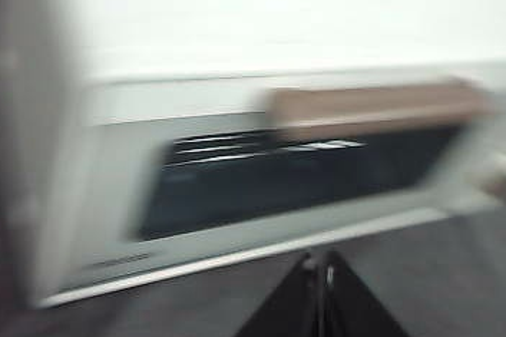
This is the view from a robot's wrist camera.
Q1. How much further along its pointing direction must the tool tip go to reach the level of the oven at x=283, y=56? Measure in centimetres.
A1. about 19.0cm

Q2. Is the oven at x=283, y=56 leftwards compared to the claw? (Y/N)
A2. Y

